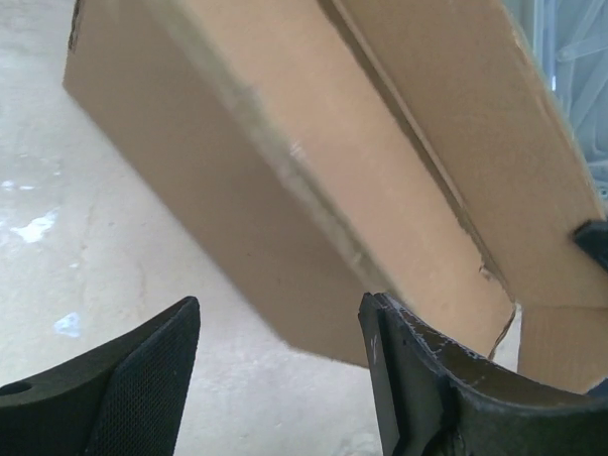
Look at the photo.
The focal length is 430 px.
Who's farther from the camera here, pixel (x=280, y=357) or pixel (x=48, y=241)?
That would be pixel (x=280, y=357).

